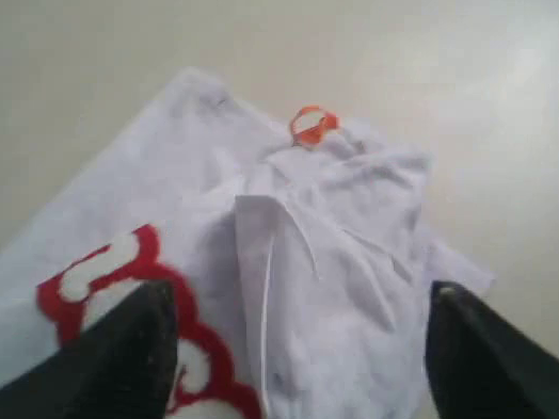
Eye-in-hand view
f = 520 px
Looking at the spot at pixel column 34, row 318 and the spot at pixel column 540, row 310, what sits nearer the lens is the spot at pixel column 34, row 318.
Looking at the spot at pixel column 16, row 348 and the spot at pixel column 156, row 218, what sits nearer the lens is the spot at pixel column 16, row 348.
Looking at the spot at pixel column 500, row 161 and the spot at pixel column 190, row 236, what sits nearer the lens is the spot at pixel column 190, row 236.
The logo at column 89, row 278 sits 0.30 m from the camera.
